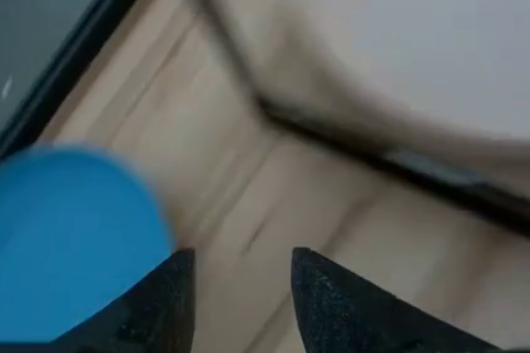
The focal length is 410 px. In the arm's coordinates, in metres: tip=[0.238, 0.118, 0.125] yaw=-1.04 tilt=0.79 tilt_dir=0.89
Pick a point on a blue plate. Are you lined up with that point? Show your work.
Blue plate: at (41, 252)
Where the gripper would land if lowered straight down: (313, 316)
Gap right in the picture ≈ -0.188 m
Gap up in the picture ≈ 0.050 m
Picture right, in the arm's axes = (cos(yaw), sin(yaw)) = (cos(-1.04), sin(-1.04)) = (0.506, -0.862)
Picture up, in the arm's axes = (-sin(yaw), cos(yaw)) = (0.862, 0.506)
Move = gap right × picture right + gap up × picture up = -0.188 × (0.506, -0.862) + 0.050 × (0.862, 0.506) = (-0.052, 0.187) m
Target = tip + move = (0.238, 0.118) + (-0.052, 0.187) = (0.186, 0.305) m
Distance to move = √((-0.052)² + 0.187²) = 0.194 m
Lined up (within 0.02 m)? 0.194 ≥ 0.02, so no
